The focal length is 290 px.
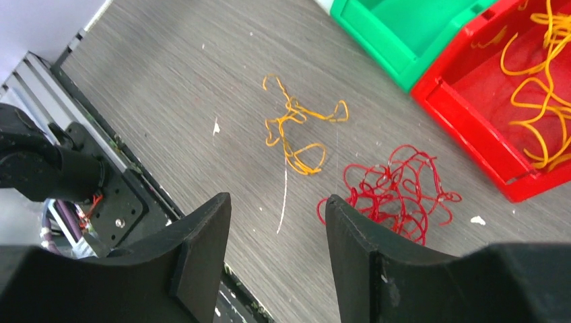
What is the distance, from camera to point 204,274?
9.9 cm

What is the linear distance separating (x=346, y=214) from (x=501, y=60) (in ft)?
0.84

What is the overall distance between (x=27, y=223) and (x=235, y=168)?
0.34m

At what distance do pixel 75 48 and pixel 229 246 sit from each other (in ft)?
1.41

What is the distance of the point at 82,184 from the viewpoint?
0.34 meters

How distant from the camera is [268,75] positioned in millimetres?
342

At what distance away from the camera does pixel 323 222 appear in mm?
284

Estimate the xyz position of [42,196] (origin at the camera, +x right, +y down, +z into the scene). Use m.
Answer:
(-0.254, 0.033, 0.304)

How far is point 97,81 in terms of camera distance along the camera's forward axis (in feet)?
1.44

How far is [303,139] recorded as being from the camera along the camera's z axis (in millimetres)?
310

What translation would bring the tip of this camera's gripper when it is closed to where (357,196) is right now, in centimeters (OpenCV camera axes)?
(7.5, 1.2, 12.8)

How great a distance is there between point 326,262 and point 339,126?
13.6cm

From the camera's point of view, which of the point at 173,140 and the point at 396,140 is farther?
the point at 173,140

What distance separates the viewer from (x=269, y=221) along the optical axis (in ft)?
0.99

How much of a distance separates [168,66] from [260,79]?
0.14m

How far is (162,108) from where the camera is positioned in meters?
0.38

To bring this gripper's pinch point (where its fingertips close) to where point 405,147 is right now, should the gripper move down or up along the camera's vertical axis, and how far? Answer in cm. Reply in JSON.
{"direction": "up", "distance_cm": 3.5}

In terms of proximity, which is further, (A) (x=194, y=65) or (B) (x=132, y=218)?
(A) (x=194, y=65)

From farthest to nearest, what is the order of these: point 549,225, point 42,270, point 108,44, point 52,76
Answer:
point 52,76
point 108,44
point 549,225
point 42,270

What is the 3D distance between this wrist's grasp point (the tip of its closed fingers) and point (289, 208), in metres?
0.15

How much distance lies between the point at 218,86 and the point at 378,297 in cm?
33.7

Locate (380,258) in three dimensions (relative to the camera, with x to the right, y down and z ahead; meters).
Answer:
(0.023, 0.022, 0.067)

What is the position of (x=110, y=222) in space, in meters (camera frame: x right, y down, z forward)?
(-0.212, 0.071, 0.357)

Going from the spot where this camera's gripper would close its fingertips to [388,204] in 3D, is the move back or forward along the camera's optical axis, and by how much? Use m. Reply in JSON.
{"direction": "forward", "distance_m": 0.120}

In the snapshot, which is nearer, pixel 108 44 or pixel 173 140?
pixel 173 140

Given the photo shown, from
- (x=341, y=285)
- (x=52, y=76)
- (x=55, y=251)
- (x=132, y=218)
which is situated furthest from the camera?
(x=52, y=76)

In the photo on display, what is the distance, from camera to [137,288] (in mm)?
54
